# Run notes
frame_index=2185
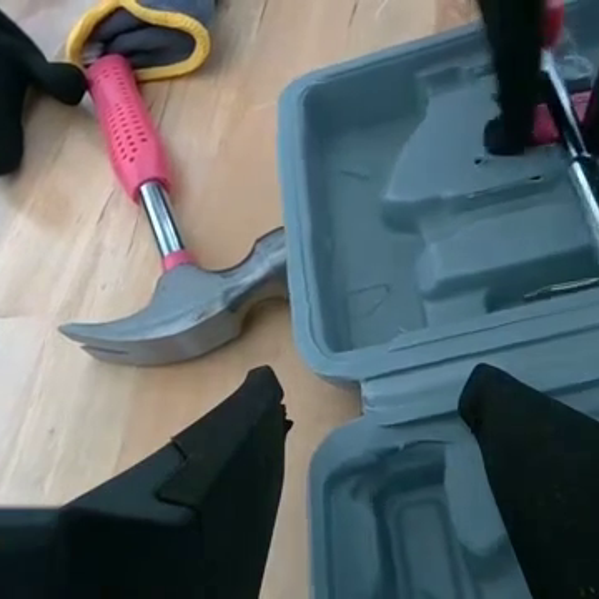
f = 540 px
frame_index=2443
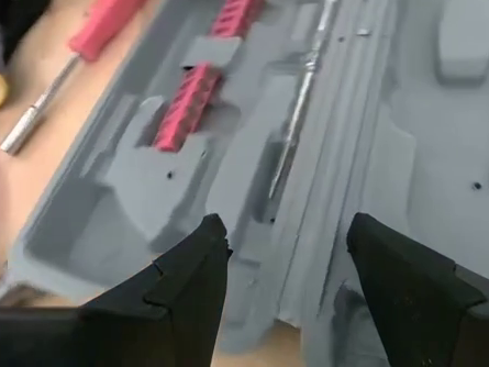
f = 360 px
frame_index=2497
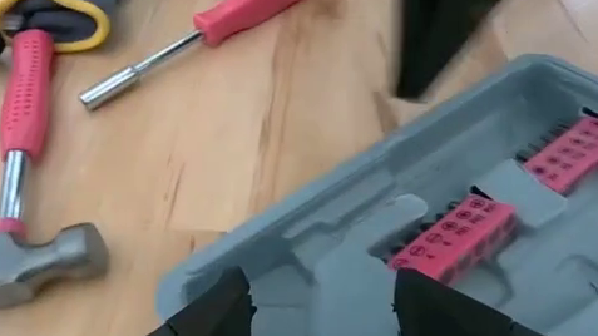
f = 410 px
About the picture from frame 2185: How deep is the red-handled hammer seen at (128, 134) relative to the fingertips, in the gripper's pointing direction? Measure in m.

About 0.115 metres, forward only.

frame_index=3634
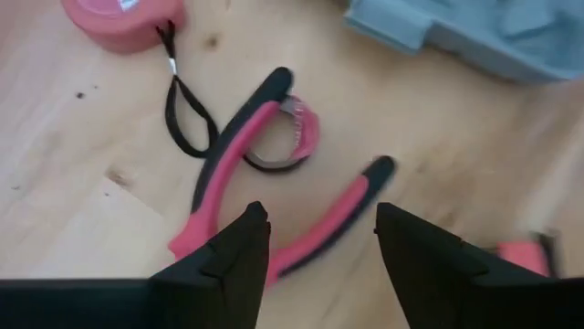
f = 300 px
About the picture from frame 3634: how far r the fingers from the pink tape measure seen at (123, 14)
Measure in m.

roughly 0.142 metres

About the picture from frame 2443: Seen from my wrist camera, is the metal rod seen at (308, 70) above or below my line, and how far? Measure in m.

Approximately 0.043 metres up.

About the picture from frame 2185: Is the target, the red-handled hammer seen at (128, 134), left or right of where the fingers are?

Left, I think.

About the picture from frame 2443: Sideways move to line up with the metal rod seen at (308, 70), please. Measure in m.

Just about 0.010 metres right.

